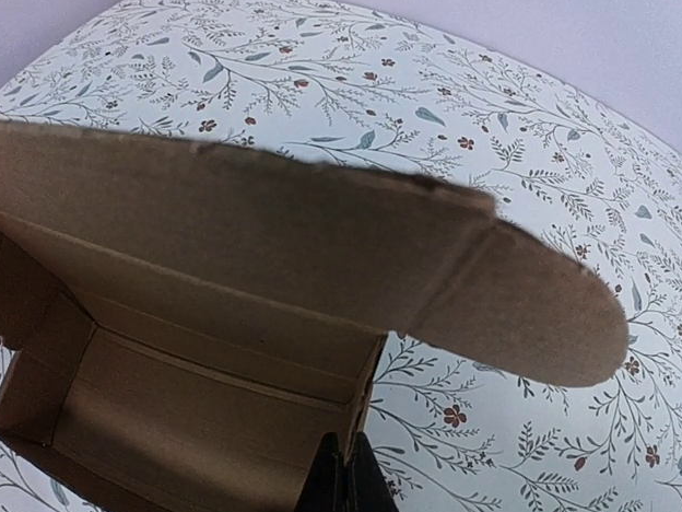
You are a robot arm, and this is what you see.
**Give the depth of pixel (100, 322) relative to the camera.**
approximately 19.9cm

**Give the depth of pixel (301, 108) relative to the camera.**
approximately 32.5cm

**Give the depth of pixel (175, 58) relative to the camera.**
approximately 36.4cm

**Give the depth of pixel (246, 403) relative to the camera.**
approximately 19.2cm

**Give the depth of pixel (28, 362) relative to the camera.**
approximately 14.7cm

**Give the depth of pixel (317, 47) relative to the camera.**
approximately 38.6cm

